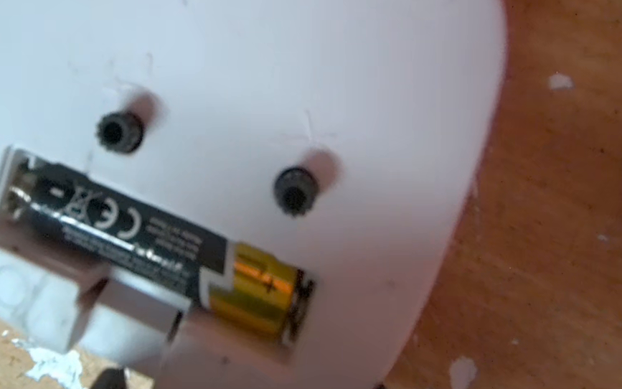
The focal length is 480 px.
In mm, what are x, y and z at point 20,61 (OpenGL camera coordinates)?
(-48, 20, -72)

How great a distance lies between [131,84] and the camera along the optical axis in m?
0.073

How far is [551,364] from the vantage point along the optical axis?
12.7 cm

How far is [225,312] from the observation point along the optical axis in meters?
0.084

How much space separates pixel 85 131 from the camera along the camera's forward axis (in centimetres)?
7.4

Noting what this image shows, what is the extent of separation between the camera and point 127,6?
71mm

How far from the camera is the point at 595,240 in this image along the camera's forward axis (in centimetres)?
12.2

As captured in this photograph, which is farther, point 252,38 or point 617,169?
point 617,169

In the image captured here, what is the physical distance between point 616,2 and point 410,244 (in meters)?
0.076

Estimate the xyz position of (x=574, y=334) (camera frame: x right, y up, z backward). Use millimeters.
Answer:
(58, -28, -126)

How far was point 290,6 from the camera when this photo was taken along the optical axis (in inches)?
2.88

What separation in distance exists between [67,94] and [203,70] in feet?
0.075

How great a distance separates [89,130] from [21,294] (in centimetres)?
2.8

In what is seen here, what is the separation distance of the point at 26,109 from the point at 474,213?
98 mm

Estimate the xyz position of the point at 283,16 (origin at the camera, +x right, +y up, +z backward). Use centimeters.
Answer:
(-0.4, 2.6, -7.3)

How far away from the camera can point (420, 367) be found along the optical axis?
127 millimetres

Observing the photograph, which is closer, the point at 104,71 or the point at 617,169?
the point at 104,71

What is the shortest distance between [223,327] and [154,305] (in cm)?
1.2

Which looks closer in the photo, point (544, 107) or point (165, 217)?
point (165, 217)

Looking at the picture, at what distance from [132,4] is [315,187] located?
40 mm

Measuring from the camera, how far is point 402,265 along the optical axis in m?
0.082
